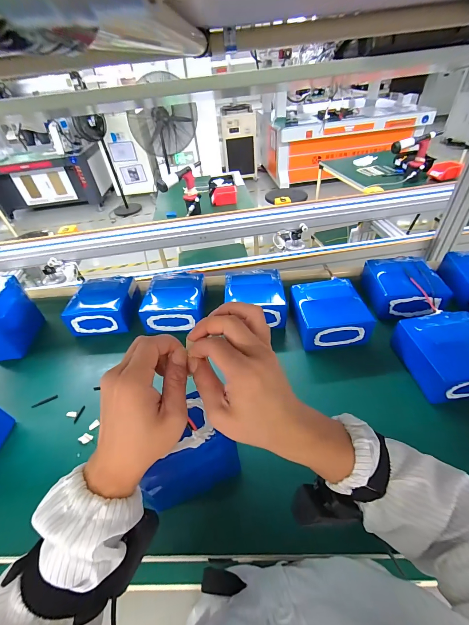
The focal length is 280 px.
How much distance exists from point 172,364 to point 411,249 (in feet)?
3.696

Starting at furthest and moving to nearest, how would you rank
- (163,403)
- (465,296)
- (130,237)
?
(130,237) > (465,296) > (163,403)

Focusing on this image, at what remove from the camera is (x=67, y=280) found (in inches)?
52.47

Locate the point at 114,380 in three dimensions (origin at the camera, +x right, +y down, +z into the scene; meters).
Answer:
(-0.096, 0.055, 0.222)

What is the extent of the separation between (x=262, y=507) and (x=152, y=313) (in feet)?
1.422

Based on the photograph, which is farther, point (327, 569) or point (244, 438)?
point (327, 569)

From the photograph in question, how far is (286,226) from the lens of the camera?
141.3cm

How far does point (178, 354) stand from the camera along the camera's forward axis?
0.847 ft

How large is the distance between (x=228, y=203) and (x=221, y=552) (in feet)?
4.833

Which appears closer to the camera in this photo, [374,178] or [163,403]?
[163,403]

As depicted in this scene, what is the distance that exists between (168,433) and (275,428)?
8.9cm

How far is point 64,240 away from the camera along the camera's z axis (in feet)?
5.013

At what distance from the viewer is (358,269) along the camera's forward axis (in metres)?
0.757

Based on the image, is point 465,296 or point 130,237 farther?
point 130,237

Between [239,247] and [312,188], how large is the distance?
27.06 inches

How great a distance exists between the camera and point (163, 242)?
5.122 ft

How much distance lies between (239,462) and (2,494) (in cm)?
42.2

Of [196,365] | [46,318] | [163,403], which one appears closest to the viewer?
[163,403]

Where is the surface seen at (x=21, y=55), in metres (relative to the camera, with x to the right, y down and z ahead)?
(-0.421, -0.508, 0.546)

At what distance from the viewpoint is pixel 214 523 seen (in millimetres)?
418

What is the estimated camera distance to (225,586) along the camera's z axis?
18.51 inches

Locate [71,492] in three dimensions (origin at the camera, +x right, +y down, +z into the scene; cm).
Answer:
(-13.1, 14.5, 22.3)

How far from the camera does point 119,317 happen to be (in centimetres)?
67.1
